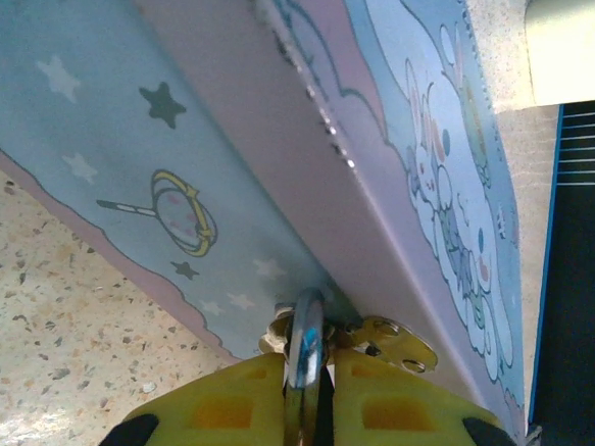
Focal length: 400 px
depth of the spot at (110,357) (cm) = 12.9
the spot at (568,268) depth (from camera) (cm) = 58.8
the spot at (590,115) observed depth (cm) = 60.4
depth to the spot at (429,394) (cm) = 6.9
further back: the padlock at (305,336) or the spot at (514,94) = spot at (514,94)
